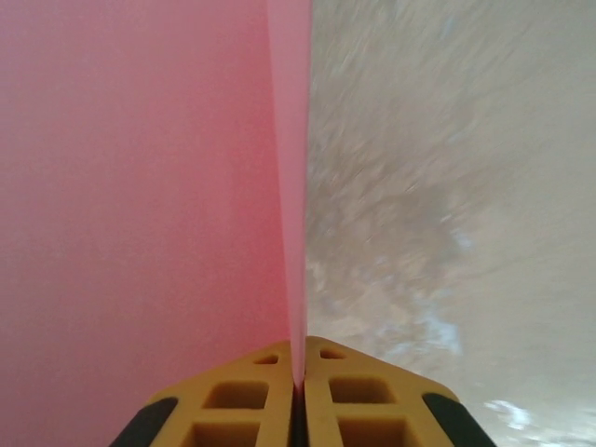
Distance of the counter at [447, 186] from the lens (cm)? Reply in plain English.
In this image, the depth of the counter at [447, 186] is roughly 16.7 cm.
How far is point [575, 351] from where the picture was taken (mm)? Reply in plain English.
Point [575, 351] is at a depth of 150 mm.
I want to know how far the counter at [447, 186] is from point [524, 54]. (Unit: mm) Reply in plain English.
In the real scene, the counter at [447, 186] and point [524, 54] are separated by 65 mm, point to point.
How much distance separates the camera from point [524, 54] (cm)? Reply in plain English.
Point [524, 54] sits 15.7 cm from the camera.
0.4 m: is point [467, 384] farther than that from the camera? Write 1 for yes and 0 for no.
0
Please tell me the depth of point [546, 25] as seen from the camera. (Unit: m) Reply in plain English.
From where the picture was taken, point [546, 25] is about 0.155 m away.
